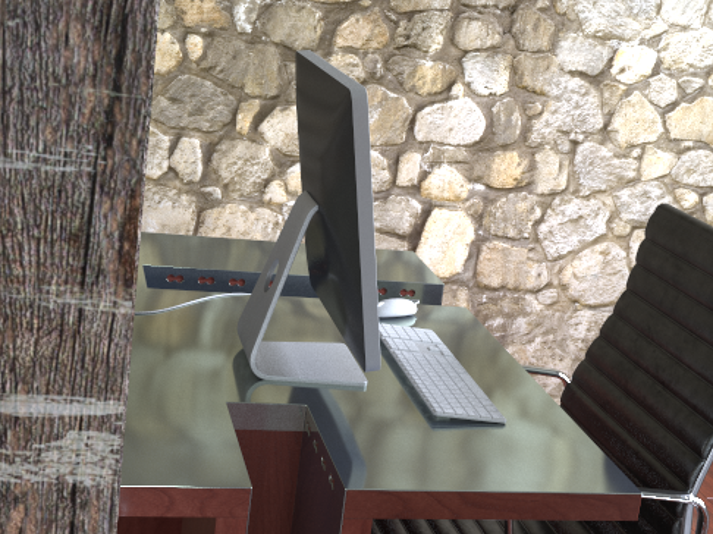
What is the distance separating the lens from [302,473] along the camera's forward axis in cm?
194

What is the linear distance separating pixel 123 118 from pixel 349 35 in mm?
2972

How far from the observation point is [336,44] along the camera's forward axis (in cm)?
364

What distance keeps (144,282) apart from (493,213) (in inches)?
63.8

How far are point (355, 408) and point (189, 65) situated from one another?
1844mm

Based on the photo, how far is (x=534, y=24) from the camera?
373 cm

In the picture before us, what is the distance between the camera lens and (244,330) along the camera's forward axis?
211cm

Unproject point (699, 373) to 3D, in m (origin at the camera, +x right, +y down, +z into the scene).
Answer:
(0.56, 0.17, 2.09)

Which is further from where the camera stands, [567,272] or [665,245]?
[567,272]

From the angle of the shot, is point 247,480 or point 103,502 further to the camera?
point 247,480

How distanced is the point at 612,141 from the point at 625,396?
1.76 metres

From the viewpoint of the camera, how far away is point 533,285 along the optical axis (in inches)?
156

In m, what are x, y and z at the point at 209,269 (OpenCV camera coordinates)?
(-0.29, 0.00, 2.63)

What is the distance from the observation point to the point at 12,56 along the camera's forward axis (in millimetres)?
698

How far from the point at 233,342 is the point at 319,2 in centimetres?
165

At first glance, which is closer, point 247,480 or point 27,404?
point 27,404

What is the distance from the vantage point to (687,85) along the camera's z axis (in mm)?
3890

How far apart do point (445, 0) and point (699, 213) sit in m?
1.06

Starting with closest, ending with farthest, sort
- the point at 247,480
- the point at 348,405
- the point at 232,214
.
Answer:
1. the point at 247,480
2. the point at 348,405
3. the point at 232,214

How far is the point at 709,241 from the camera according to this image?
7.07 ft

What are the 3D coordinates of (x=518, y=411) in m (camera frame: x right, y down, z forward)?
(0.26, 0.23, 2.03)

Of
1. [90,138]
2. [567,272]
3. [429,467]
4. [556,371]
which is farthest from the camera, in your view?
[567,272]

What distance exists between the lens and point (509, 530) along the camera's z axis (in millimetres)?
1895
